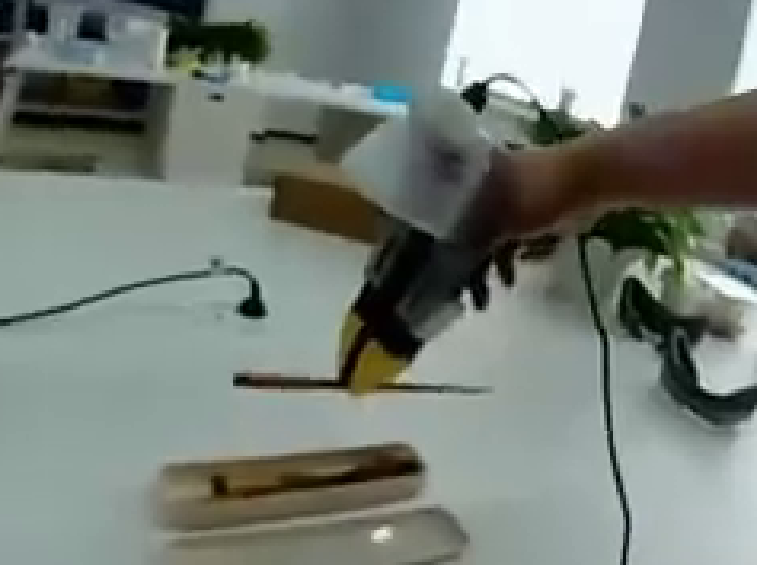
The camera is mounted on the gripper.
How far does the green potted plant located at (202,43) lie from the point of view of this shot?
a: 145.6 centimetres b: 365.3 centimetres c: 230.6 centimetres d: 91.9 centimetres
b
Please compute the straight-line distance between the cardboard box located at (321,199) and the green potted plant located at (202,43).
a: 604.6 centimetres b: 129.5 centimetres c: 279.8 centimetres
c
